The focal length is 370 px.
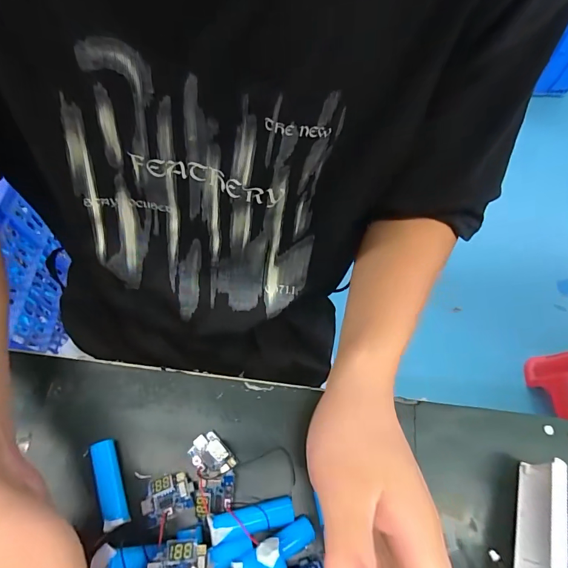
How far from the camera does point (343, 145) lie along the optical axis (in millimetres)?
228

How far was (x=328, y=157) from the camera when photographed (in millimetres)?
236

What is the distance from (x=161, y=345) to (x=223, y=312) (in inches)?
3.78

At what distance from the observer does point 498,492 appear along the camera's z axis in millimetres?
243

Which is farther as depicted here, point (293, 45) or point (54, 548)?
point (293, 45)

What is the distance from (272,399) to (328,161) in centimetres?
16.9

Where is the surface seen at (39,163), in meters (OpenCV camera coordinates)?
(-0.161, -0.080, 0.242)

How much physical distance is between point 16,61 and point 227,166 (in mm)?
124

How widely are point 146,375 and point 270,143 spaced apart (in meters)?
0.18

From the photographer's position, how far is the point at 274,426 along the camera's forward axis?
255 mm

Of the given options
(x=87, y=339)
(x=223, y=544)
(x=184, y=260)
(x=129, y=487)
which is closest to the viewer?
(x=223, y=544)

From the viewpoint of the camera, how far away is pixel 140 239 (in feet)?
0.97

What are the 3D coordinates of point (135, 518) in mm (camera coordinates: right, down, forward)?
(-90, 143, 225)

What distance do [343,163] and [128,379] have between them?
21.5 centimetres

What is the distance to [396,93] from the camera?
20.3 centimetres

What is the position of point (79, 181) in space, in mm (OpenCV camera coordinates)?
(-141, -70, 253)

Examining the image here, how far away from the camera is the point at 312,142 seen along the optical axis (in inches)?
8.75

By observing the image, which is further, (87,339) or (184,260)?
(87,339)

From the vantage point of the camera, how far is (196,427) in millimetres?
254

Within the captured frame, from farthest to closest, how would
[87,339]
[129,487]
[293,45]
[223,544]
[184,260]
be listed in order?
1. [87,339]
2. [184,260]
3. [129,487]
4. [223,544]
5. [293,45]

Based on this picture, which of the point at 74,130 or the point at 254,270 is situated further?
the point at 254,270

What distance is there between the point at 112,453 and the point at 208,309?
13.7 centimetres

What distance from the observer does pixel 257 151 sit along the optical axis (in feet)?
0.75
